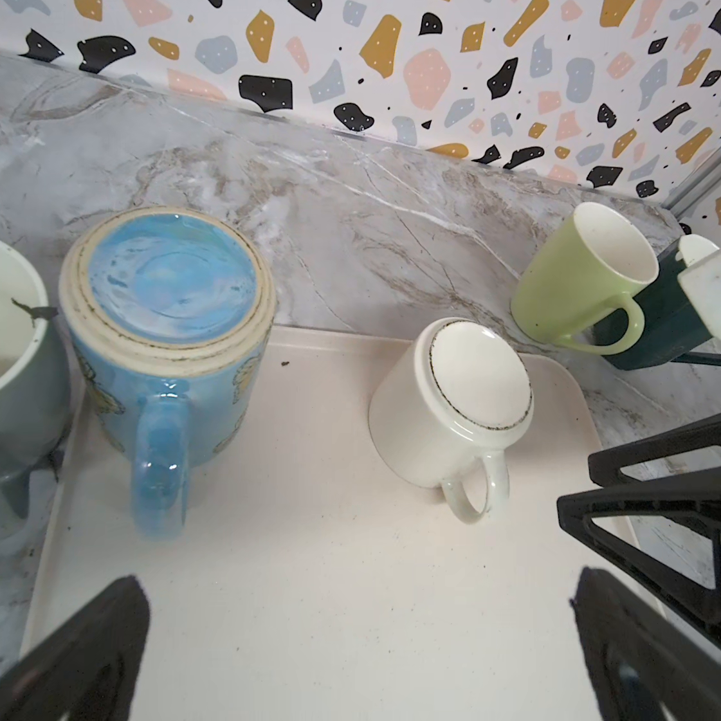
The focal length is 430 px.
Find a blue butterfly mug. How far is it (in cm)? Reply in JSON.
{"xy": [168, 298], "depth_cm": 17.2}
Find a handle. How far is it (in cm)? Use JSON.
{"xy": [160, 462], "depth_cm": 16.2}
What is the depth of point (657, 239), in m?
0.61
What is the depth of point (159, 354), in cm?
16.1
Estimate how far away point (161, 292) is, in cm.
17.2
